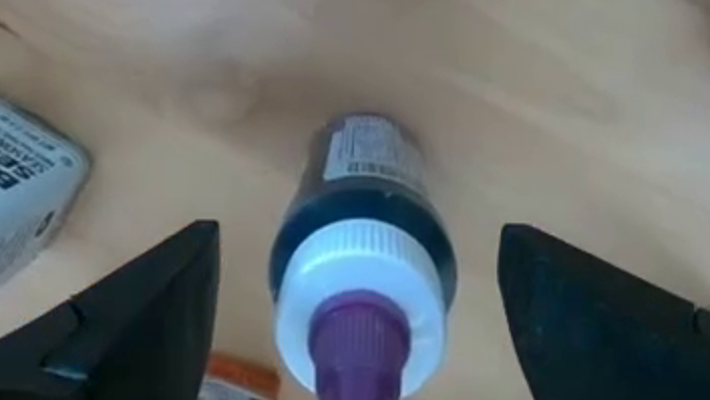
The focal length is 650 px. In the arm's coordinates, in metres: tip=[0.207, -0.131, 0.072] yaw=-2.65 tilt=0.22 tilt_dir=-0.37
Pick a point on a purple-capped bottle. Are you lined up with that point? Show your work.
Purple-capped bottle: at (361, 262)
Going straight down, the gripper lands at: (357, 250)
Gap right in the picture ≈ 0.000 m
Gap up in the picture ≈ 0.001 m
Picture right, in the arm's axes = (cos(yaw), sin(yaw)) = (cos(-2.65), sin(-2.65)) = (-0.882, -0.472)
Picture up, in the arm's axes = (-sin(yaw), cos(yaw)) = (0.472, -0.882)
Move = gap right × picture right + gap up × picture up = 0.000 × (-0.882, -0.472) + 0.001 × (0.472, -0.882) = (0.000, -0.001) m
Target = tip + move = (0.207, -0.131) + (0.000, -0.001) = (0.207, -0.132) m
Length of the move = √(0.000² + (-0.001)²) = 0.001 m
Lined up (within 0.02 m)? 0.001 < 0.02, so yes
